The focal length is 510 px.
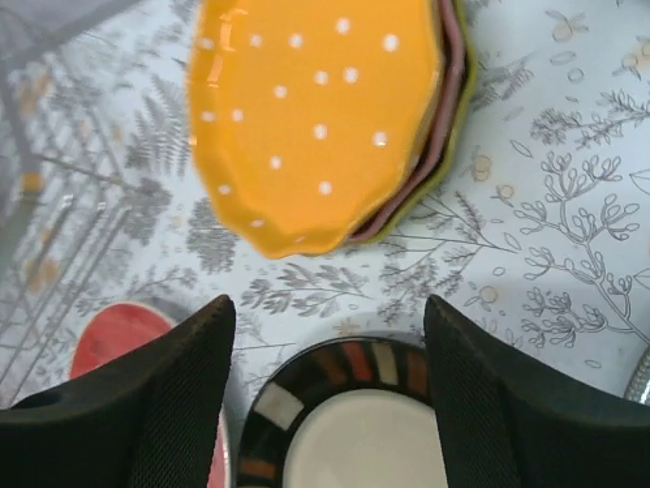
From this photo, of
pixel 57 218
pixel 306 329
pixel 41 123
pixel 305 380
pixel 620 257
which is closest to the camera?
pixel 620 257

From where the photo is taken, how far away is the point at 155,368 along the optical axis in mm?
91

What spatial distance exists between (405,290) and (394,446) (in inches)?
3.56

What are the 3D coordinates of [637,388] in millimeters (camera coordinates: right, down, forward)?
(130, 60, 210)

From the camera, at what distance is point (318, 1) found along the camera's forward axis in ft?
0.894

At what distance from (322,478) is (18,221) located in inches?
10.44

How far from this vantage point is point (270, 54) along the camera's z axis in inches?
11.91

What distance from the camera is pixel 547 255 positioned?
25.1 centimetres

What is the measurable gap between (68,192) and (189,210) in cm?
19.4

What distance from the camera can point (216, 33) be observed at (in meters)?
0.329

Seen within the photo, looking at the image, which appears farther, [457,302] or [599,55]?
[457,302]

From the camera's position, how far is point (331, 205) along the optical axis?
275mm

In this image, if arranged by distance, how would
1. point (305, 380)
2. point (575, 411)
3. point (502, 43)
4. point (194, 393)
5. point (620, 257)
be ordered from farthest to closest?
point (305, 380), point (502, 43), point (620, 257), point (194, 393), point (575, 411)

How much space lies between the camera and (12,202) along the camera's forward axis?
60.0 cm

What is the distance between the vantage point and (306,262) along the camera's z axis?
0.342m

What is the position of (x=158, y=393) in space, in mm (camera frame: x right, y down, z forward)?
(-28, 25, 85)

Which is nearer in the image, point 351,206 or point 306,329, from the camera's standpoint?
point 351,206

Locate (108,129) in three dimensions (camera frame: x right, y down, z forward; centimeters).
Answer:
(-20.4, -10.7, 48.2)

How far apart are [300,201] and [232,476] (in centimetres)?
20.7

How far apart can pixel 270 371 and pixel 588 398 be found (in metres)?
0.306

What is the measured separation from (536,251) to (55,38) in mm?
534

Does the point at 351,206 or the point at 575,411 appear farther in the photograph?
the point at 351,206

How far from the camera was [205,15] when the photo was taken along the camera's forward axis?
326mm
